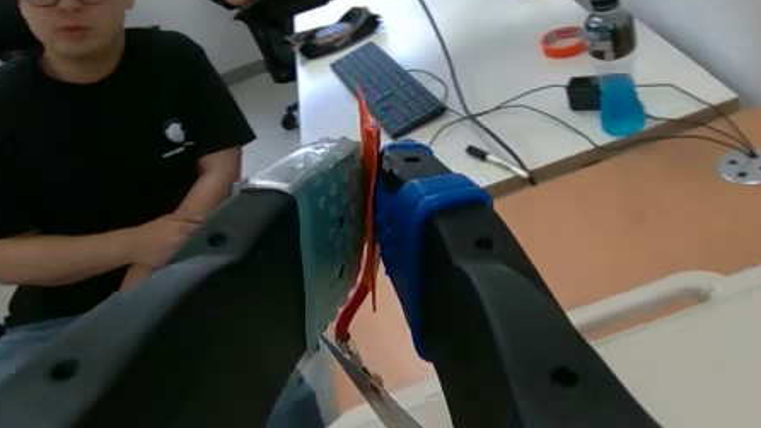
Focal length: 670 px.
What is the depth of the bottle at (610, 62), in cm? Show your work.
Physical size ≈ 5.8 cm
Edge pixels: (593, 64), (634, 60)
Size in pixels = √((634 − 593)² + (64 − 60)²) = 41 px
Depth = focal length × physical size / size in pixels = 670 × 5.8 / 41 = 94.8 cm
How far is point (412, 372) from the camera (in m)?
0.767
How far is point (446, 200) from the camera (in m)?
0.101
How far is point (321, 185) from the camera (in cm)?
11.0
